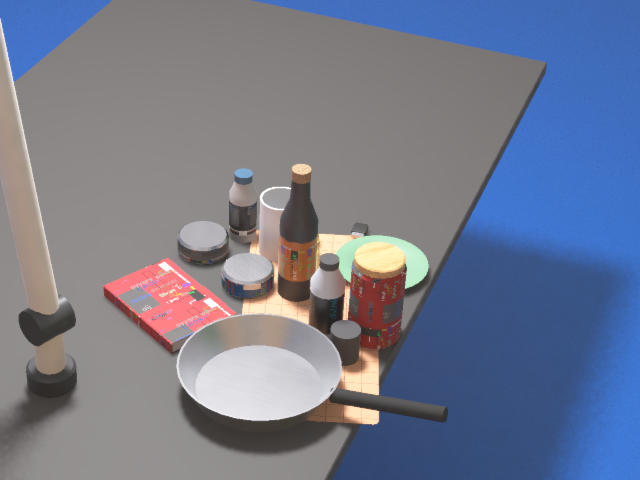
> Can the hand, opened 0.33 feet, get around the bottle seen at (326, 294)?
yep
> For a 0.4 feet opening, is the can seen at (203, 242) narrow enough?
yep
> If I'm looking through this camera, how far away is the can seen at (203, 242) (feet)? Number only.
7
